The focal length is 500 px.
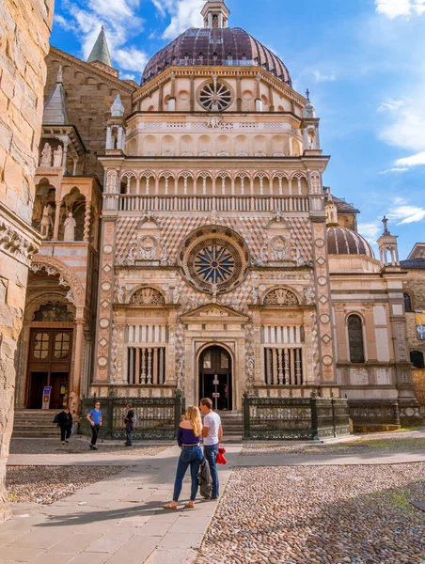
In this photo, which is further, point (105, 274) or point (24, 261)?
point (105, 274)

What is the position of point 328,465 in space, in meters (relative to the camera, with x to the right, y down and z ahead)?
(2.89, 4.58, 12.48)

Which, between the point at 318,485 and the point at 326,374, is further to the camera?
the point at 326,374

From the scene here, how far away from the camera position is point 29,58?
8055 millimetres

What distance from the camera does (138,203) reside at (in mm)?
28594

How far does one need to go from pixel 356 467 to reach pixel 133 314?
16839 millimetres

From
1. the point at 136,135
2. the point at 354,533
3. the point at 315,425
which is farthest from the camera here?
the point at 136,135

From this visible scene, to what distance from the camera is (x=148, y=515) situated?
7.08m

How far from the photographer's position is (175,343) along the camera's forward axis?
26.3 m

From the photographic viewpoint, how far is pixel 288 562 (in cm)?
523

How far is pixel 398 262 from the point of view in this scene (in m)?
33.9

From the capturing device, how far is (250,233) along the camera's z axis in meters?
28.2

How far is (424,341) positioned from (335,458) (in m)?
33.3

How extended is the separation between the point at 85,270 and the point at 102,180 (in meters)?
9.19

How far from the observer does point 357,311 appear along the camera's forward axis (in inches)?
1268

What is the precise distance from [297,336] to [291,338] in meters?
0.38

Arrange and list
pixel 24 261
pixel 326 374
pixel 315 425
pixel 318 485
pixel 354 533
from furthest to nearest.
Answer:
pixel 326 374 → pixel 315 425 → pixel 318 485 → pixel 24 261 → pixel 354 533

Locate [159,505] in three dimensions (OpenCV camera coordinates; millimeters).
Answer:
(-827, 3476, 7797)

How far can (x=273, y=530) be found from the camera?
21.2 feet

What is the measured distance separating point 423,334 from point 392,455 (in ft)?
106

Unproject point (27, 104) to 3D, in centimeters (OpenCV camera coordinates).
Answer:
(-294, -282, 797)

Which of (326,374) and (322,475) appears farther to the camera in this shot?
(326,374)

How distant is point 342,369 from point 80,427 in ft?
52.4
